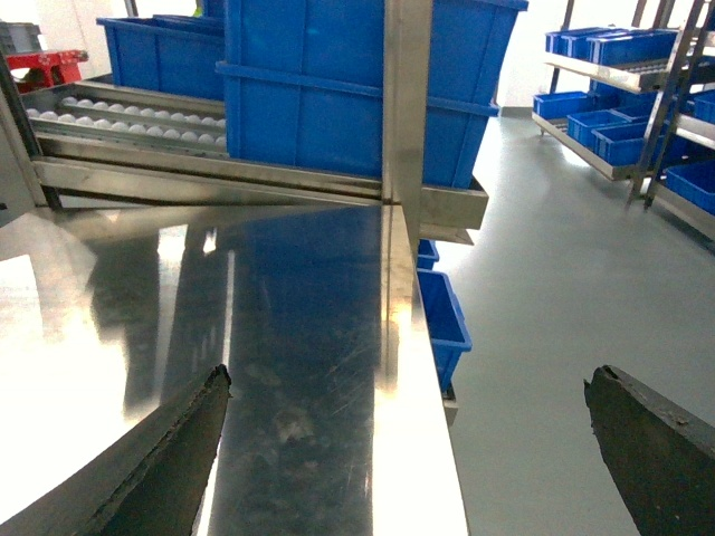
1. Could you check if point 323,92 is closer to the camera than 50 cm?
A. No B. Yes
A
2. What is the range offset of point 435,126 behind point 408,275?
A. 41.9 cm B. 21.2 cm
B
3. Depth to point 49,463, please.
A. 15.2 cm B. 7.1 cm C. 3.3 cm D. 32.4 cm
D
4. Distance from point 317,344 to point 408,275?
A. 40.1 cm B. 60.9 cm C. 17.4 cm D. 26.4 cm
C
